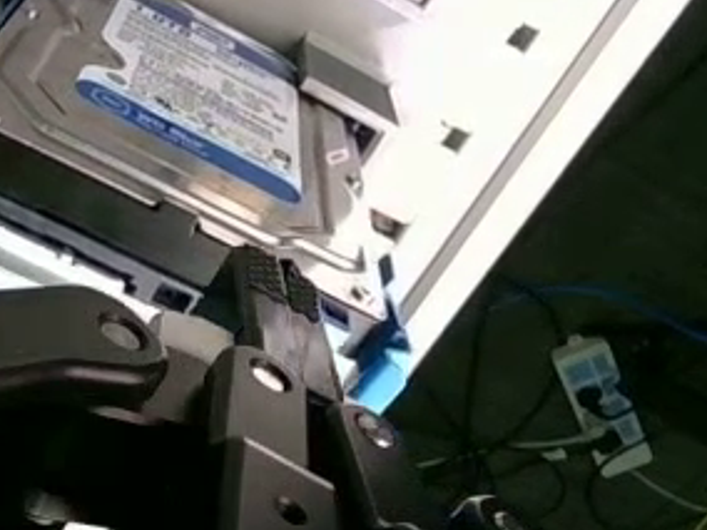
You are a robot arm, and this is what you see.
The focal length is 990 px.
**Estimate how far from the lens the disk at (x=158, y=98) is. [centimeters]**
24 cm

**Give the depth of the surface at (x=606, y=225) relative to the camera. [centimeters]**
128 cm

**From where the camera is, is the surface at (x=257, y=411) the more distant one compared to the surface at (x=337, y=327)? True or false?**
false

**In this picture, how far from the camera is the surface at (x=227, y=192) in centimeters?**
22 cm

